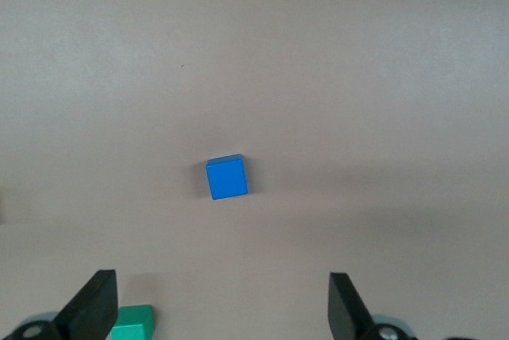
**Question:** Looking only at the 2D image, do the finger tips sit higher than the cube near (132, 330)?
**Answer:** Yes.

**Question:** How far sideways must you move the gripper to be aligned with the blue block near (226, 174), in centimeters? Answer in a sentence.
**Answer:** The left/right displacement of the blue block near (226, 174) relative to the tool tip is 1.9 cm to the left.

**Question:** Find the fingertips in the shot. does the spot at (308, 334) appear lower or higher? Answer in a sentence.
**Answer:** In the shot, the spot at (308, 334) appears lower than the fingertips.

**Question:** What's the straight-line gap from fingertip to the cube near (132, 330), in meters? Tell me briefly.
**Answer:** The cube near (132, 330) lies roughly 0.437 m from the fingertips.

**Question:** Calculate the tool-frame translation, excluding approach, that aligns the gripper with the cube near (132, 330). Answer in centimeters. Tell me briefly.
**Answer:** Go 15.6 cm to the left and 24.0 cm down.

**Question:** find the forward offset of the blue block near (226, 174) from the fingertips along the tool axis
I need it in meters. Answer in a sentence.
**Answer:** To be level with the blue block near (226, 174), the gripper must still advance 0.329 m.

